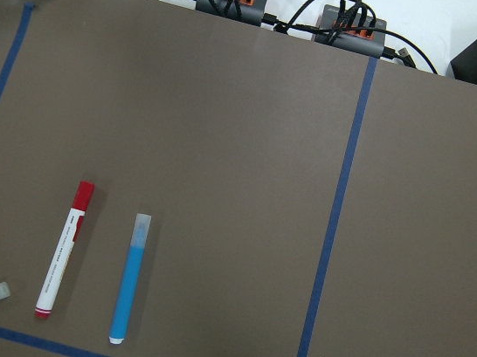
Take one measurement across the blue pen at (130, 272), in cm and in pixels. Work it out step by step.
Actual size ≈ 13.3 cm
Edges: (115, 343), (144, 213)
Size in the image = √((144 - 115)² + (343 - 213)²) = 133 px
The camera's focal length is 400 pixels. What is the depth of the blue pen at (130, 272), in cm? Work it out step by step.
Distance from the camera = focal length · actual size / size in the image = 400 · 13.3 / 133 = 40.0 cm
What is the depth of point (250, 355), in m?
0.419
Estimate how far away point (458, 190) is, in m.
0.459
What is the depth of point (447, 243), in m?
0.449
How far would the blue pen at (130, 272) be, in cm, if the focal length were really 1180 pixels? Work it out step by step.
Distance from the camera = focal length · actual size / size in the image = 1180 · 13.3 / 133 = 118.0 cm
